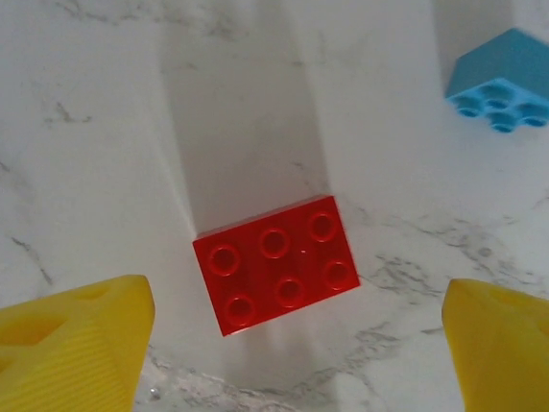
[request] If you trim the photo inward from its right edge, which gets cut off first, the light blue brick at column 515, row 77 or the red brick at column 277, row 262?
[reply] the light blue brick
[request] If the camera photo were rotated 180 degrees, which side of the light blue brick at column 515, row 77 would the red brick at column 277, row 262 appear on: right or left?
[reply] right
